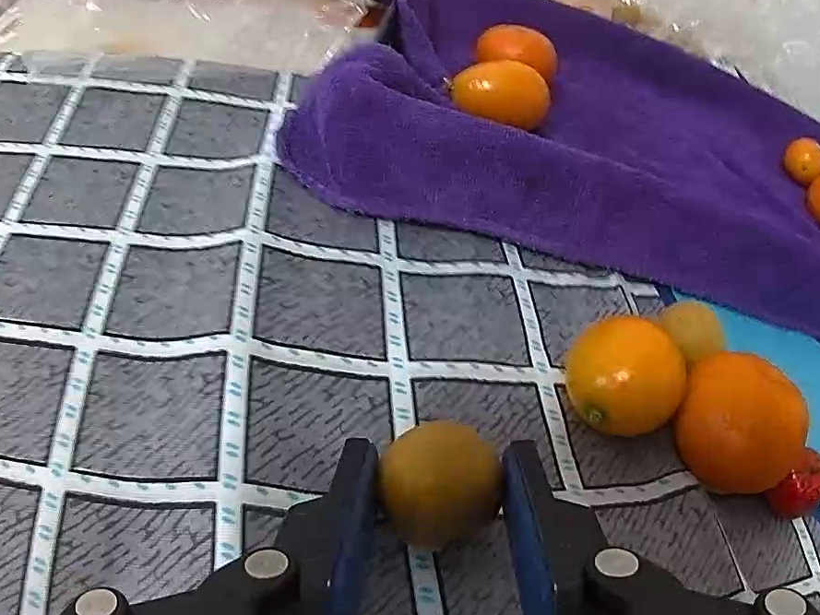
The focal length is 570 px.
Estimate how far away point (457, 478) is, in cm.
10.4
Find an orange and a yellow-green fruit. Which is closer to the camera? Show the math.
Orange: pixel (623, 369), depth ≈ 13.7 cm
Yellow-green fruit: pixel (439, 480), depth ≈ 10.3 cm
Comparison: 10.3 < 13.7
Closer to the camera: yellow-green fruit
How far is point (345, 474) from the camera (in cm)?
10.3
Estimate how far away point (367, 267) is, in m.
0.168
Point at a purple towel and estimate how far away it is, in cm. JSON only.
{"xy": [706, 147], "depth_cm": 29.6}
